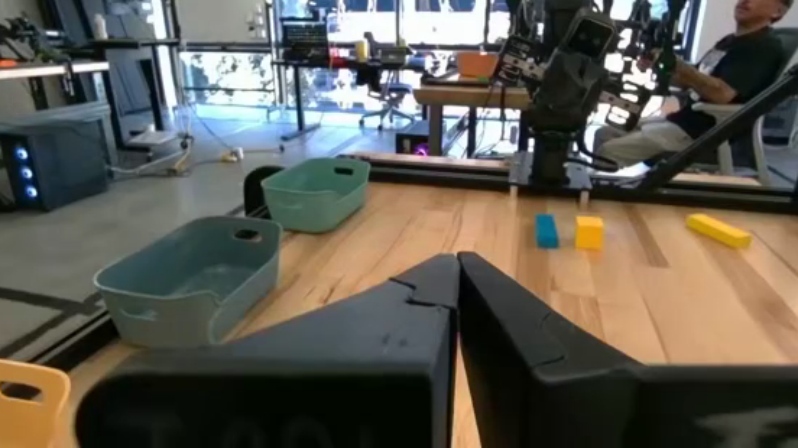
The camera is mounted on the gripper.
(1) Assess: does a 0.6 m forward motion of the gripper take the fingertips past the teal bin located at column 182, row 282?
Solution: yes
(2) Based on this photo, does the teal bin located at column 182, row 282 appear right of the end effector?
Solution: no
